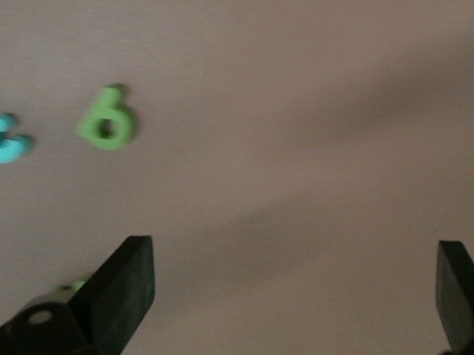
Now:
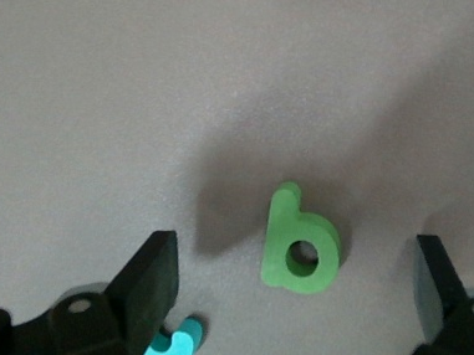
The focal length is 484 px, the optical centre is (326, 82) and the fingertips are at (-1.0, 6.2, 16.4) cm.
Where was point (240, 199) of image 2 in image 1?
[78, 81]
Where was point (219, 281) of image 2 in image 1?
[48, 122]
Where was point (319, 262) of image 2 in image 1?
[111, 135]
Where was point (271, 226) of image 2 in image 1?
[91, 106]
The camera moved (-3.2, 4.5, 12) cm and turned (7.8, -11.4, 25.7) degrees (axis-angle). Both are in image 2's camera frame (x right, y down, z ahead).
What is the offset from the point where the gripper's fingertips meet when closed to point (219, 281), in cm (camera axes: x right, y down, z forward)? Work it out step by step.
Match in image 1: (48, 122)
Lens distortion: small
Without the rotation = (48, 122) rotated by (-7.8, 11.4, -25.7) degrees = (210, 273)
Parallax in x = 210 - 219 = -9 px, too small to triangulate
Depth: about 16.6 cm
Right of the camera = (x - centre x) * depth / focal length = (219 - 326) * 16.6 / 484 = -3.7 cm
Down from the camera = (y - centre y) * depth / focal length = (281 - 82) * 16.6 / 484 = 6.8 cm
Offset = (right, down, depth) - fingertips = (-3.7, 6.8, 16.6) - (-1.0, 6.2, 16.4) = (-2.7, 0.6, 0.2) cm
Would the fingertips close on that exact spot? maybe
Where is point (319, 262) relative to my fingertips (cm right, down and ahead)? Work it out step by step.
Match in image 1: (111, 135)
Lens distortion: small
Without the rotation = (111, 135) rotated by (-7.8, 11.4, -25.7) degrees = (266, 262)
Parallax in x = 266 - 319 = -53 px
Pixels from centre = 266 - 326 = -60 px
Depth = (focal length * move right - pixels from centre * move ahead) / parallax = (484 * (-3.2) - (-60) * 12) / (-53) = (-1548.8 - (-720)) / (-53) = -828.8 / (-53) = 15.6 cm
Right of the camera = (x - centre x) * depth / focal length = (319 - 326) * 15.6 / 484 = -0.2 cm
Down from the camera = (y - centre y) * depth / focal length = (262 - 82) * 15.6 / 484 = 5.8 cm
Offset = (right, down, depth) - fingertips = (-0.2, 5.8, 15.6) - (-1.0, 6.2, 16.4) = (0.8, -0.4, -0.8) cm
Would the fingertips close on that exact spot? yes
